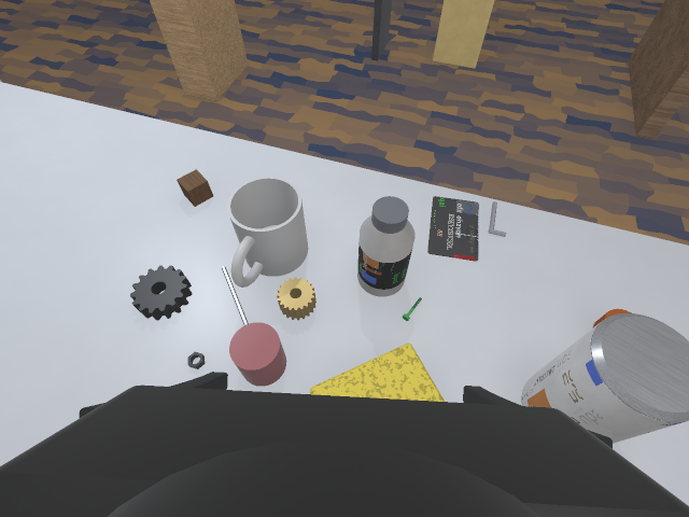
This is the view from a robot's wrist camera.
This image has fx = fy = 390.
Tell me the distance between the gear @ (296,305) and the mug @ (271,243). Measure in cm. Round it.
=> 6 centimeters.
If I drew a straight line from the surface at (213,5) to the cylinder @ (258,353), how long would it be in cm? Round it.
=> 172 centimeters.
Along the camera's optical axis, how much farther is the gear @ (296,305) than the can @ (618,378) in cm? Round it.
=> 14 centimeters.
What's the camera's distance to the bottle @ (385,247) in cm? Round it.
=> 33 centimeters.
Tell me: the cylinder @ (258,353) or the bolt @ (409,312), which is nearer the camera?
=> The cylinder.
